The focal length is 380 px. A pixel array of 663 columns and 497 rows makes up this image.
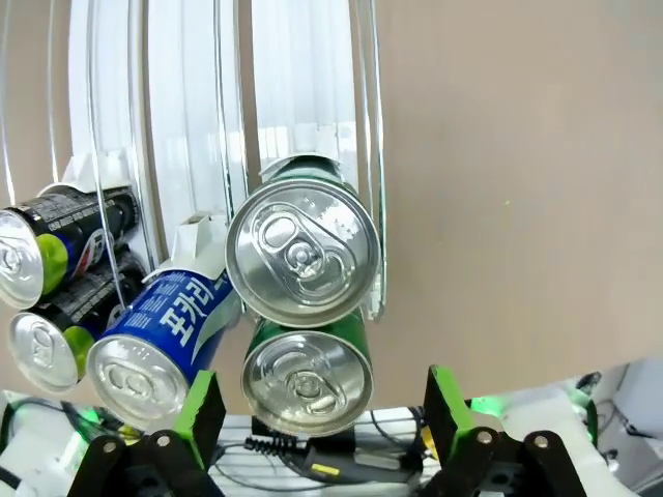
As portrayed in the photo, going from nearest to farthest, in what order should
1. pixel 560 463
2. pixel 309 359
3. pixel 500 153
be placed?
1. pixel 560 463
2. pixel 309 359
3. pixel 500 153

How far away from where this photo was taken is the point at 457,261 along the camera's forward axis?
27.7 centimetres

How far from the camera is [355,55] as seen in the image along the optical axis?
227 millimetres

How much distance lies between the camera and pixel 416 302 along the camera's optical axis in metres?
0.287

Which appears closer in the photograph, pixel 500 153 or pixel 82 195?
pixel 82 195

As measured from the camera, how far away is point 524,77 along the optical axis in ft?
0.762

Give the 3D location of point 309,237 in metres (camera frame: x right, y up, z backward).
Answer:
(-0.007, 0.007, -0.120)

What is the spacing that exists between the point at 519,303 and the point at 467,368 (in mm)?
73

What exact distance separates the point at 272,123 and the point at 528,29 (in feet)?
0.675

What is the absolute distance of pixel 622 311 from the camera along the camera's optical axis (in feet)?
0.984

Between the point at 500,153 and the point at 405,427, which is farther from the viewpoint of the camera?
the point at 405,427

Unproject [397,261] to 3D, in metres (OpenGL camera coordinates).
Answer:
(0.048, -0.002, -0.275)

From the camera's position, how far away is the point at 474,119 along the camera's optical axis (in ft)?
0.797

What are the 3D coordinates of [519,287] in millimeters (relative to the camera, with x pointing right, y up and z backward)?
(155, -24, -286)

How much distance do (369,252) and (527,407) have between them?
0.500m

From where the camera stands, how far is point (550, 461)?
0.246 ft

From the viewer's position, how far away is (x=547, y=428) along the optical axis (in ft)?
1.409

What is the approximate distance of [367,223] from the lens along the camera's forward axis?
0.398 ft

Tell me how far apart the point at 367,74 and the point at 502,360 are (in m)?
0.265

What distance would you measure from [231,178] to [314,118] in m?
0.069

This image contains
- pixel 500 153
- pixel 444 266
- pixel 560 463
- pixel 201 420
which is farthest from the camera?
pixel 444 266

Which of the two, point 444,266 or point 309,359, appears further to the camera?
point 444,266

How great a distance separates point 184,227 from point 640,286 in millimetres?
414
